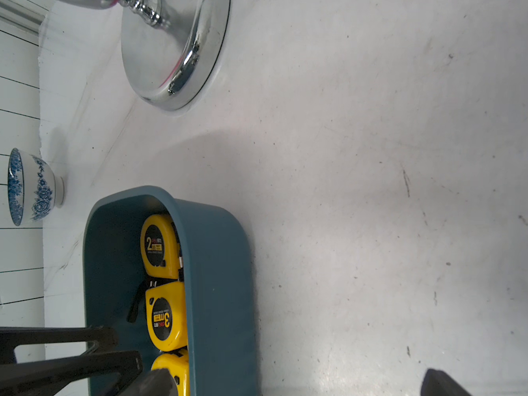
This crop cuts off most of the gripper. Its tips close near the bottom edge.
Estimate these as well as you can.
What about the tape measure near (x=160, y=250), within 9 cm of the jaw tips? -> nope
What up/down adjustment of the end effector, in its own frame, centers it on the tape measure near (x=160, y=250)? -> down by 3.1 cm
